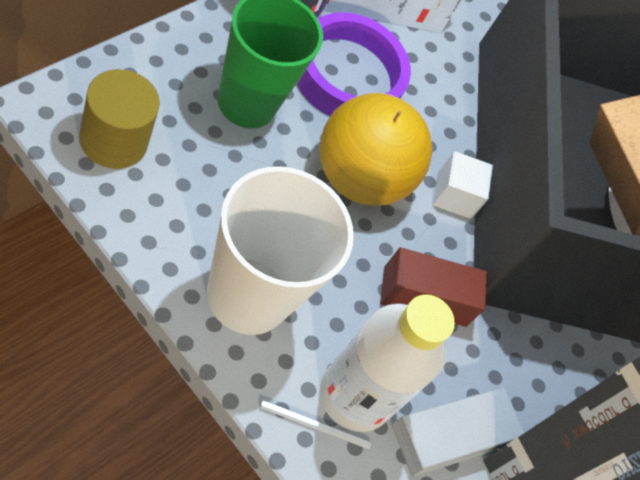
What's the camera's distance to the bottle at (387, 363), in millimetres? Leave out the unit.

612

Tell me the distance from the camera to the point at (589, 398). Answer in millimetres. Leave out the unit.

593

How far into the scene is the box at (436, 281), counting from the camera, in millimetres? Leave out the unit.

729

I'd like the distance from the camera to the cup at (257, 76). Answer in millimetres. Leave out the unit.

719

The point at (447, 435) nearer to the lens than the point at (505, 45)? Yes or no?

yes

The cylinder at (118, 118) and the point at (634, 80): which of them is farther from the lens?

point at (634, 80)

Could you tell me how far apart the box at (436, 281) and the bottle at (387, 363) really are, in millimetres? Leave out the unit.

133

